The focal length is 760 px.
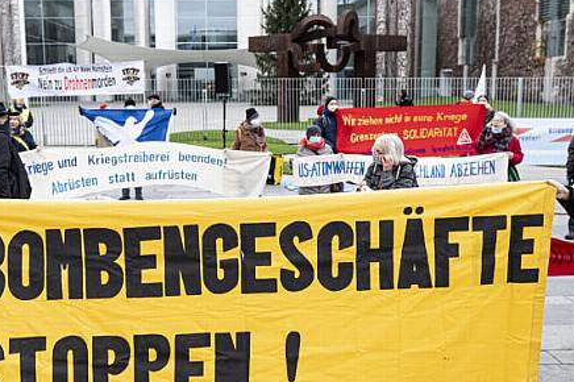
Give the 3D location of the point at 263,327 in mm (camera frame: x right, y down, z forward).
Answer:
(-124, 720, 3993)

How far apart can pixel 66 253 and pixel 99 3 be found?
5335cm

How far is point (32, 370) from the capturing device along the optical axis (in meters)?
3.78

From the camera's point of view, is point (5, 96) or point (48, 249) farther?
point (5, 96)

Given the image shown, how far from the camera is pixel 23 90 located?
18.8m

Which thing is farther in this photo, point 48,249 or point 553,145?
point 553,145

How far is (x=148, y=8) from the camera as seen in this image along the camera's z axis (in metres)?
54.6

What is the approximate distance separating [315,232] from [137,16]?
52969mm

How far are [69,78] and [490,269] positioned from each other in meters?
16.6

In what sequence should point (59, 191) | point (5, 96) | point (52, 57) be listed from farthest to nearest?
point (52, 57) > point (5, 96) > point (59, 191)

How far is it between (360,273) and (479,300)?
0.70 meters

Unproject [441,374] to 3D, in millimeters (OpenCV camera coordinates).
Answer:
(839, 1003, 4194)

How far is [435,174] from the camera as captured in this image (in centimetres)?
1038

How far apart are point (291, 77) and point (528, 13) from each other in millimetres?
22945

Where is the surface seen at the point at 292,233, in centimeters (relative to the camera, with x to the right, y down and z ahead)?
(3, 23, 400)

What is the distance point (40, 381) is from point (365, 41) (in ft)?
84.1

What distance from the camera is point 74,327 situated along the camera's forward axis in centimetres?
382

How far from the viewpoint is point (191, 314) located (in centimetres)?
394

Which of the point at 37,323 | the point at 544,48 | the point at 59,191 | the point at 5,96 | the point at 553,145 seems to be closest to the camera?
the point at 37,323

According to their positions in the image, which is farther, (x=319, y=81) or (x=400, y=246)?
(x=319, y=81)

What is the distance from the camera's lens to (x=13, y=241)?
148 inches

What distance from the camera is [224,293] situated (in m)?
3.96

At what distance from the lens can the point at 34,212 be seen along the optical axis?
379 cm
